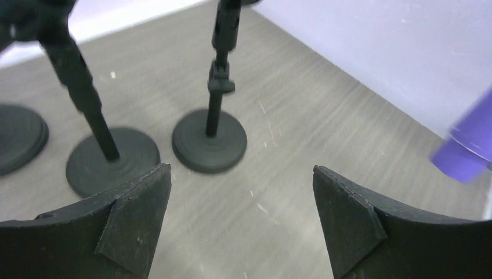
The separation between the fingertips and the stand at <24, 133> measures 326 mm.
